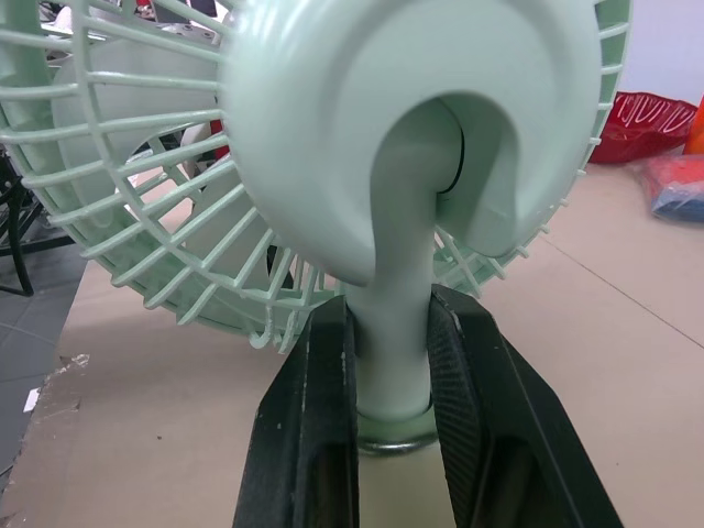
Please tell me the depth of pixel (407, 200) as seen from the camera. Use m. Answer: 0.068 m
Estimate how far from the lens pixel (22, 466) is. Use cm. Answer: 21.6 cm
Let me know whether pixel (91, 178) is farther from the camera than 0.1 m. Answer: No
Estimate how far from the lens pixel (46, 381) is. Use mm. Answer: 269 mm
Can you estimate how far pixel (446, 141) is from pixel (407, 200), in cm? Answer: 1.1 cm
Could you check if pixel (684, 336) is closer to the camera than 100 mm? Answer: No
